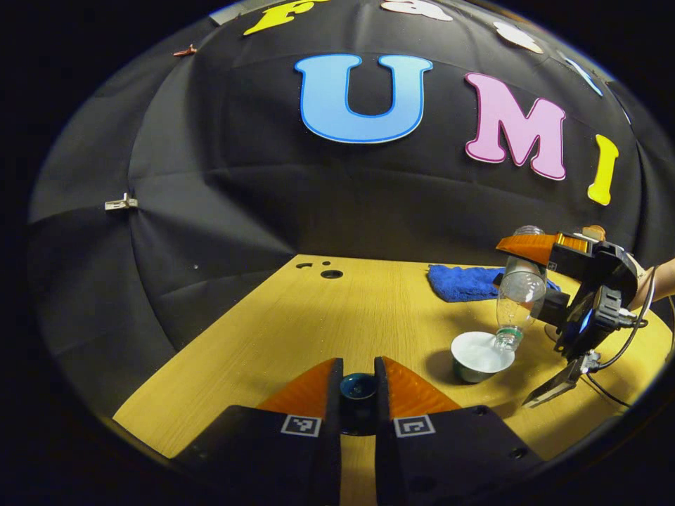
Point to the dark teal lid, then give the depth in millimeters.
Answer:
[357,388], 94 millimeters

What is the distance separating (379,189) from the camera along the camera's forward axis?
50.7 centimetres

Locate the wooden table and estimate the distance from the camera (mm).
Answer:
(325, 316), 363 mm

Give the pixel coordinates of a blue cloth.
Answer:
(466, 282)

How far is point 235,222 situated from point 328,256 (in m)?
0.291

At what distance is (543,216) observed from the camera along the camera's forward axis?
434 millimetres

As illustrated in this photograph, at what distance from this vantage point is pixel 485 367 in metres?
0.169

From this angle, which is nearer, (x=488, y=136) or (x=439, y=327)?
(x=439, y=327)

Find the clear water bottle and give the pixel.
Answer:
(517, 301)

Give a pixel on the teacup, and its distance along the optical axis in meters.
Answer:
[479,355], 0.191 meters

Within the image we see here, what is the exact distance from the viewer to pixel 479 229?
0.505 metres

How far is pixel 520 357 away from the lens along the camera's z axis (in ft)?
0.672

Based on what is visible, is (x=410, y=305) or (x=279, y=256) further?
(x=279, y=256)

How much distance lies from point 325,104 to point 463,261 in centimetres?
58.9

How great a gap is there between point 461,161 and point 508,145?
15.2 centimetres

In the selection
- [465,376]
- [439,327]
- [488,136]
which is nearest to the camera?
[465,376]

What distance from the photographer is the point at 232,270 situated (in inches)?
24.35

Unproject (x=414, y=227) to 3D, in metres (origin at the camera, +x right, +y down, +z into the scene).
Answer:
(0.194, -0.075, 0.542)

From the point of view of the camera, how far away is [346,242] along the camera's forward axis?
0.597m

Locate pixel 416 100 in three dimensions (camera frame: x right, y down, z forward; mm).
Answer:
(171, -397, 378)

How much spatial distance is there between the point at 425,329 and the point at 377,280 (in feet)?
0.702

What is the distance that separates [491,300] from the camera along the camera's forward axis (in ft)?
1.258
